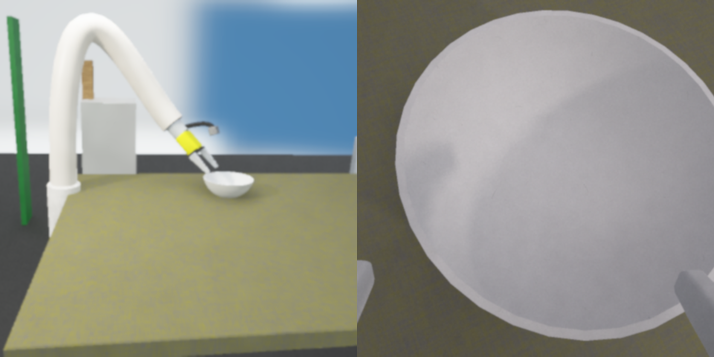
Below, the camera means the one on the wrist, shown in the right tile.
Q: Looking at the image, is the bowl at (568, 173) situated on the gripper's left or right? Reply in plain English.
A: To grasp the bowl at (568, 173), the jaws have to slide right.
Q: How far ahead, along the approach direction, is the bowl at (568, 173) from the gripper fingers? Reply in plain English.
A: The approach depth from the fingertips to the bowl at (568, 173) is about 8.1 cm.
